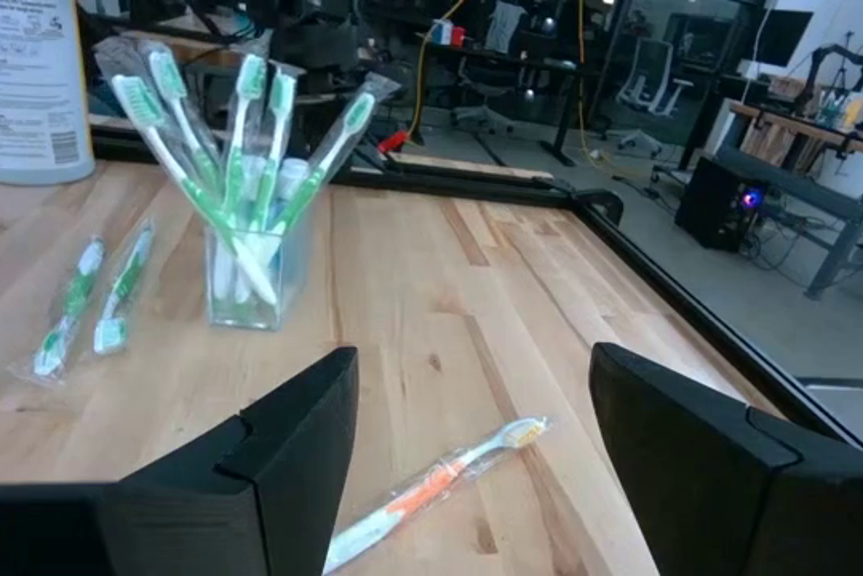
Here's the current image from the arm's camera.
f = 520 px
Moving straight along its axis, the tool tip reaches the level of the green toothbrush seen at (202, 159) after 21.5 cm.
The sideways and vertical offset from the gripper's axis to the green toothbrush seen at (202, 159) is 14.7 cm left and 1.7 cm up.
